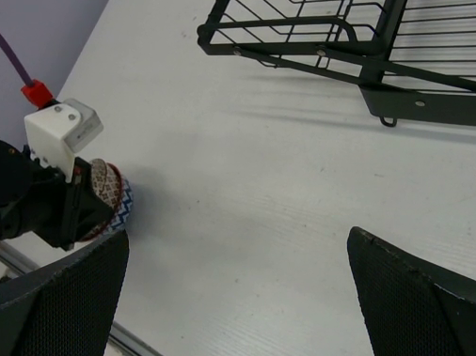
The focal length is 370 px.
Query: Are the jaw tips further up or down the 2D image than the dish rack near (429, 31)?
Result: down
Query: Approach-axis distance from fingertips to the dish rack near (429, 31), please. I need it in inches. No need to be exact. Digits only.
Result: 12
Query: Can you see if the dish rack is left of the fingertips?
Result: no
